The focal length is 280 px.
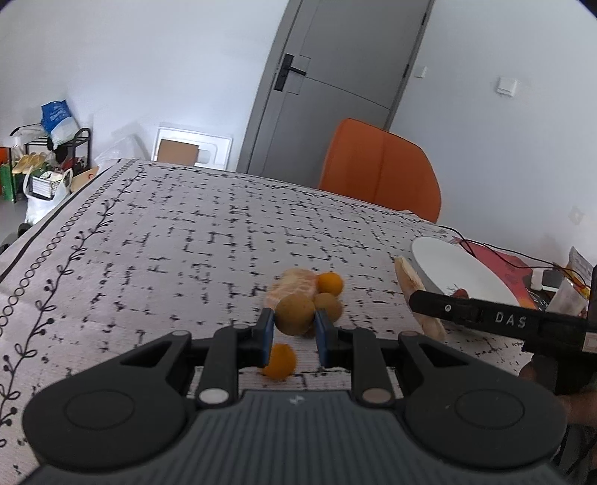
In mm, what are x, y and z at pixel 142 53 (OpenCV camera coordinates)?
(-882, -1124, 1114)

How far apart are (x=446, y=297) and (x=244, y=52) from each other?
5.331 ft

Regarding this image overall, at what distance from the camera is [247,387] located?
0.531ft

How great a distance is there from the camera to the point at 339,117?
1.580 m

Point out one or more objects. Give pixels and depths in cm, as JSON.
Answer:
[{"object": "little orange fruit", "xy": [280, 361], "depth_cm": 16.8}, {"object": "tablecloth", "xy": [156, 238], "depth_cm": 25.3}, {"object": "small round brown fruit", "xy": [294, 314], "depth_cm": 13.6}]

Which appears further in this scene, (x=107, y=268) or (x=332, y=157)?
(x=332, y=157)

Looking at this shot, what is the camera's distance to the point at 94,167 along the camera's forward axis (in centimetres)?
134.0

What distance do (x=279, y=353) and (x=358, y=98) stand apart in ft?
5.690

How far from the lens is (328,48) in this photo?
131.4cm

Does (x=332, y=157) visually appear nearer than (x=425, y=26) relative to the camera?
Yes

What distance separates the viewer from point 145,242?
243 mm

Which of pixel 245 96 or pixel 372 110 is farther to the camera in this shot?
pixel 372 110

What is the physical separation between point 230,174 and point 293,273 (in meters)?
0.277

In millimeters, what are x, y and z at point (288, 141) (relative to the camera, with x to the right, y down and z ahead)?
(-45, -654, 1611)

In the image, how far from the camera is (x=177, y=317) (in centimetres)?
18.7

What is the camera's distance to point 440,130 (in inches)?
47.72

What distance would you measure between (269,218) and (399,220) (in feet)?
0.968

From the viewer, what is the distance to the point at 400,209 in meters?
0.869
